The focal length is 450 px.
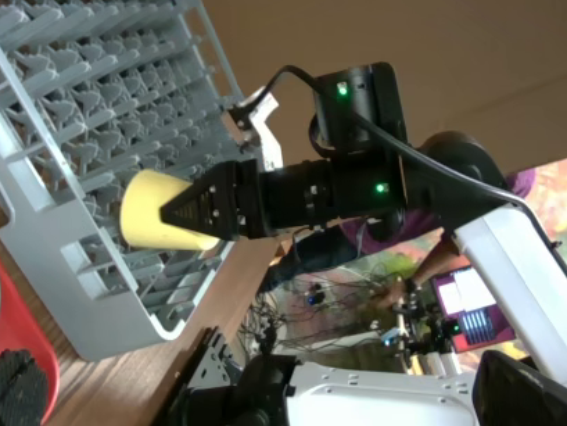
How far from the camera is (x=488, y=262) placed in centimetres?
36.7

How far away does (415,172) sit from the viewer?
349mm

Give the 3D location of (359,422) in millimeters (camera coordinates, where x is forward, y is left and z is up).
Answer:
(447, -75, -207)

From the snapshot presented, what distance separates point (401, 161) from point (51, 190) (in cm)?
29.2

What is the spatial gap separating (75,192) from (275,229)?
0.559ft

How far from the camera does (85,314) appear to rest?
1.351 feet

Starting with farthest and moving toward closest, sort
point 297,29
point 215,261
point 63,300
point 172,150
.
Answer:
point 297,29 > point 172,150 > point 215,261 > point 63,300

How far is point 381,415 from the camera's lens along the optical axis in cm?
44.0

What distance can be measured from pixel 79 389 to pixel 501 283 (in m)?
0.394

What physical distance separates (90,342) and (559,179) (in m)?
2.734

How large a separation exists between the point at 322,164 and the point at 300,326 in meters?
2.482

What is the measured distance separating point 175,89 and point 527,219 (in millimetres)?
507

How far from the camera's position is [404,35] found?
0.813 metres

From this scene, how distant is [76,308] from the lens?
41.1cm

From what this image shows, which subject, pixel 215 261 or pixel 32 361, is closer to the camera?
pixel 32 361

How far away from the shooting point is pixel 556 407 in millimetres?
71

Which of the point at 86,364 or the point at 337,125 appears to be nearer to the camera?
the point at 337,125

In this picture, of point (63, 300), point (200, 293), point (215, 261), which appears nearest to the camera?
point (63, 300)

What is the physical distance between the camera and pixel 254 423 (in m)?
0.458

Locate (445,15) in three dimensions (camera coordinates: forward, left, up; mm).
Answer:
(791, -280, 341)

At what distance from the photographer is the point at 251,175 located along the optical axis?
1.223 ft

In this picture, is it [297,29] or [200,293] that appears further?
[297,29]

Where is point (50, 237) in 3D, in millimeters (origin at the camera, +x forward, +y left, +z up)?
(383, 204, -22)
